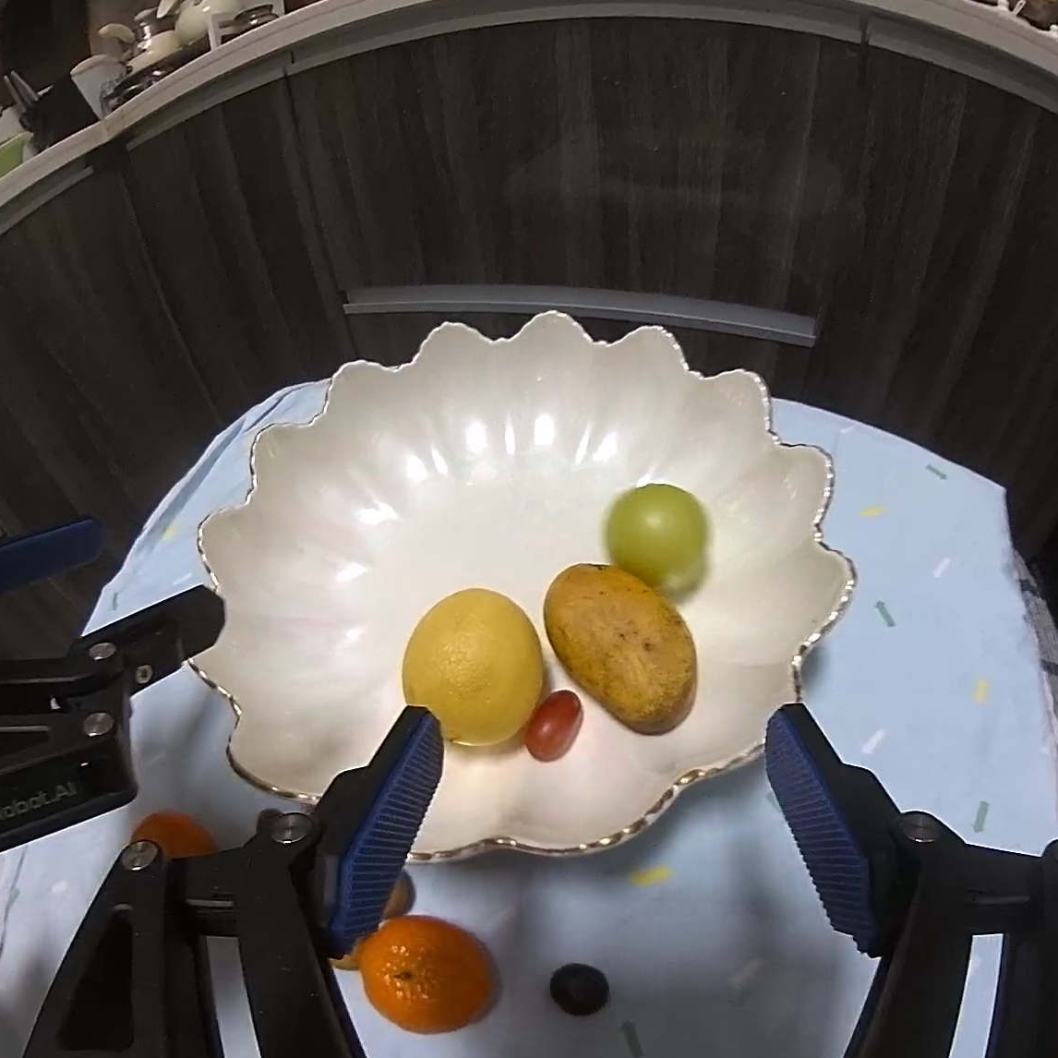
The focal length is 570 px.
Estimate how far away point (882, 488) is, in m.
0.31
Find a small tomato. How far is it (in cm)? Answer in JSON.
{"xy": [554, 725], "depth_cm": 21.6}
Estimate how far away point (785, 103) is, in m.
0.36
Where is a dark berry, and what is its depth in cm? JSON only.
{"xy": [579, 989], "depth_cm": 16.1}
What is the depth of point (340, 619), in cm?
25.8
